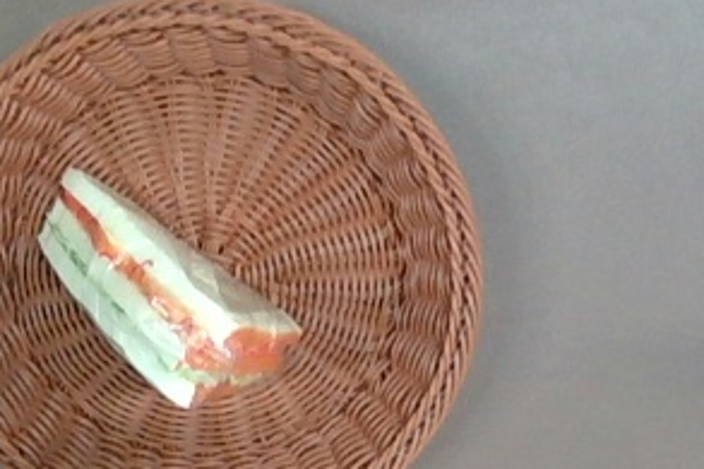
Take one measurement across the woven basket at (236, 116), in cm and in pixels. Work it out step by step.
Physical size ≈ 29.2 cm
Edges: (2, 466), (393, 75)
Size in the image = √((393 - 2)² + (466 - 75)²) = 553 px
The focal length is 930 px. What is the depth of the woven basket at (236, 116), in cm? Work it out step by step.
Depth = focal length · physical size / size in the image = 930 · 29.2 / 553 = 49.1 cm
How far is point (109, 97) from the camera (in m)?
0.496
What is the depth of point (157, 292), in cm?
43.4
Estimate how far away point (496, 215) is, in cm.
53.5
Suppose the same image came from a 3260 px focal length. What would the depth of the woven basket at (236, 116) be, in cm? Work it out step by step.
Depth = focal length · physical size / size in the image = 3260 · 29.2 / 553 = 172.1 cm
